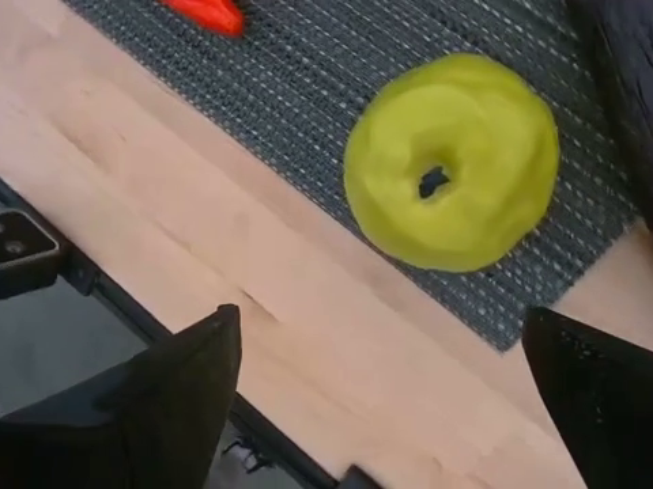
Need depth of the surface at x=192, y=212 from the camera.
24.3 centimetres
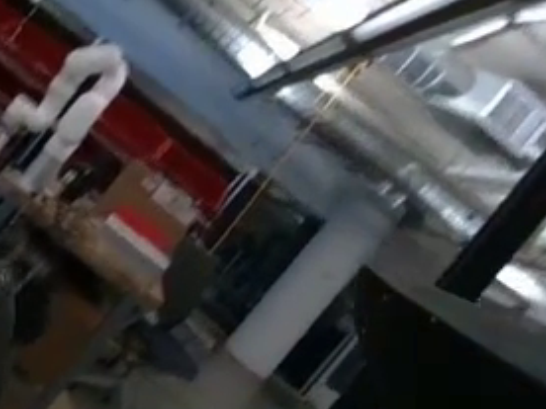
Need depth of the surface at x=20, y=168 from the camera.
239.3 centimetres
